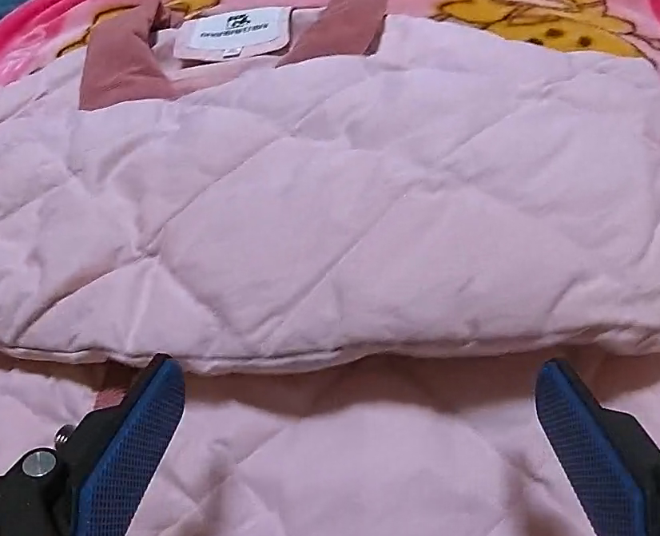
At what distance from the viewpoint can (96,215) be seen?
17.8cm

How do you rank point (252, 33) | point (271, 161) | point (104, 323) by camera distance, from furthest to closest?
point (252, 33)
point (271, 161)
point (104, 323)

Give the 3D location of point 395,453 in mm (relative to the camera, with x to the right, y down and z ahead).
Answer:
(20, 59, 148)

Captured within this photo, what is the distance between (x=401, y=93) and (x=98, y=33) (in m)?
0.277

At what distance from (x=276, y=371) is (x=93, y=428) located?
0.228 feet

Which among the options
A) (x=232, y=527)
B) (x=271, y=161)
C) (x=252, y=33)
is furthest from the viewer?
(x=252, y=33)

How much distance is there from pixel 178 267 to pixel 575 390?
0.125 m

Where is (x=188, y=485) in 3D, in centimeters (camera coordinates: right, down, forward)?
(-4.7, 7.2, 14.7)

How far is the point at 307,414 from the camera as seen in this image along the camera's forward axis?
0.160m

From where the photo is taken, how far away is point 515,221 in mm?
153

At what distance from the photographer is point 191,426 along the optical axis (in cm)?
16.1

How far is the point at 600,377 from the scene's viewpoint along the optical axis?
0.152 metres

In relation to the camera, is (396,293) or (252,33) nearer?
(396,293)

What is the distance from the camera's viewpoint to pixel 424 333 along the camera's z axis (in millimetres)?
136

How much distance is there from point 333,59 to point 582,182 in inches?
5.23

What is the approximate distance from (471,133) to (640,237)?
7.6 centimetres

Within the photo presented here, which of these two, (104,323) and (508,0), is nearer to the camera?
(104,323)

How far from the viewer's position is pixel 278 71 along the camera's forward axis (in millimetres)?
222

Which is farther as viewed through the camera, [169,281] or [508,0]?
[508,0]

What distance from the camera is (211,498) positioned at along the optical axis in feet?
0.473

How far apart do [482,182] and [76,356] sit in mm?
160

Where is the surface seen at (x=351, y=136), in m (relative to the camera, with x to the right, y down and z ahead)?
(0.008, -0.051, 0.187)

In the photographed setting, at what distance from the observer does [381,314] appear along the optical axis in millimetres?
138
